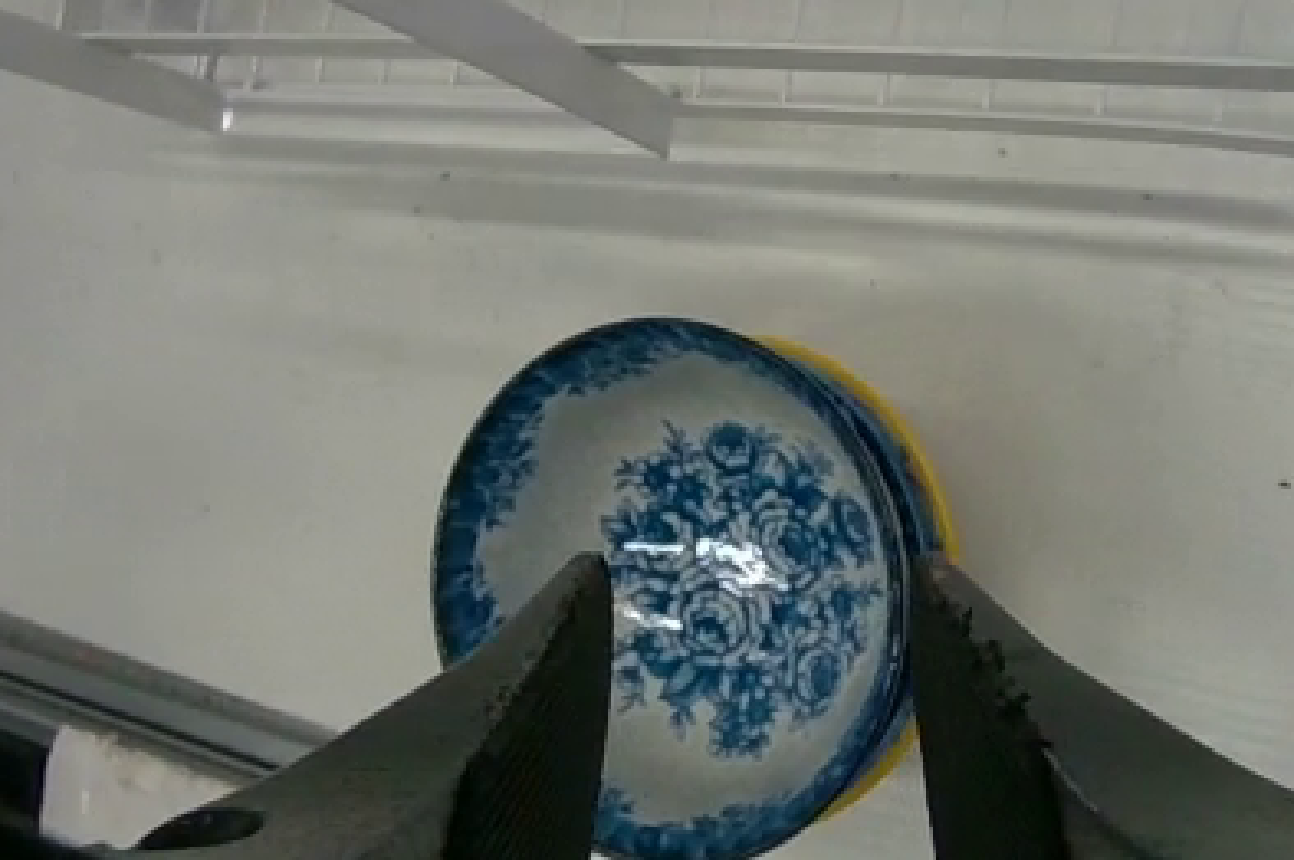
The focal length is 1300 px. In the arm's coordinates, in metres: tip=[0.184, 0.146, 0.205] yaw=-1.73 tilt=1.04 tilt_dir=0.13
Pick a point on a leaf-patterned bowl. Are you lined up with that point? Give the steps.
Leaf-patterned bowl: pixel (671, 448)
Where the gripper would land, going straight down: (1107, 538)
Gap right in the picture ≈ -0.096 m
Gap up in the picture ≈ 0.022 m
Picture right, in the arm's axes = (cos(yaw), sin(yaw)) = (cos(-1.73), sin(-1.73)) = (-0.159, -0.987)
Picture up, in the arm's axes = (-sin(yaw), cos(yaw)) = (0.987, -0.159)
Move = gap right · picture right + gap up · picture up = -0.096 · (-0.159, -0.987) + 0.022 · (0.987, -0.159) = (0.037, 0.091) m
Goal = tip + move = (0.184, 0.146) + (0.037, 0.091) = (0.221, 0.237) m
Distance to move = √(0.037² + 0.091²) = 0.098 m
Lined up (within 0.02 m)? 0.098 ≥ 0.02, so no
